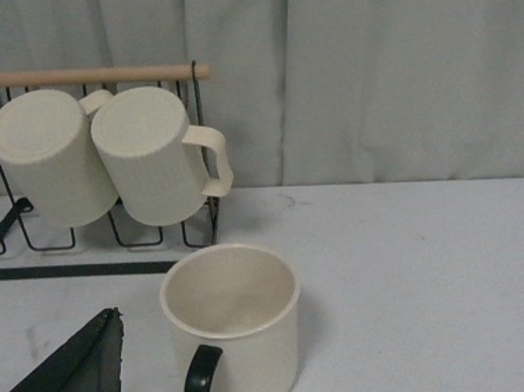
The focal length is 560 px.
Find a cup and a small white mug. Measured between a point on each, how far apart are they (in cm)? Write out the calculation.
Cup: pixel (228, 298), depth ~ 43.0 cm
Small white mug: pixel (39, 132), depth ~ 42.1 cm
Difference in the image plane ~ 19.2 cm
Depth difference = 43.0 - 42.1 = 0.9 cm
Straight-line distance = sqrt(difference in the image plane**2 + depth difference**2) = sqrt(19.2**2 + 0.9**2) = 19.2 cm
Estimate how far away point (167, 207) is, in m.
0.467
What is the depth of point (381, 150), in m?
0.606
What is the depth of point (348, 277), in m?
0.504
